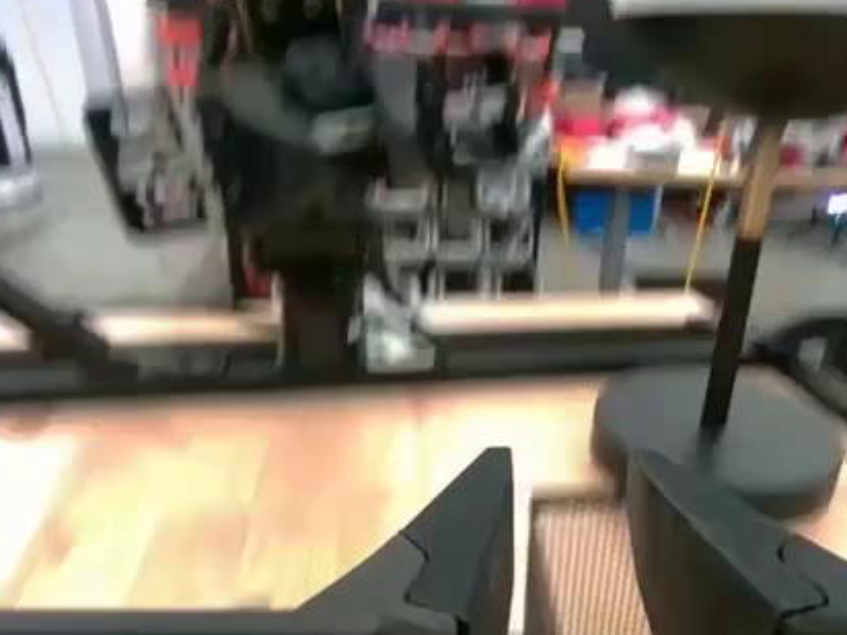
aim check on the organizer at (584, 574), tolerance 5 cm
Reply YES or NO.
NO.

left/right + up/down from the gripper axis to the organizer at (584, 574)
Right: 1.7 cm, down: 9.0 cm.

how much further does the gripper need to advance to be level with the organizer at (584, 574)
8.7 cm.

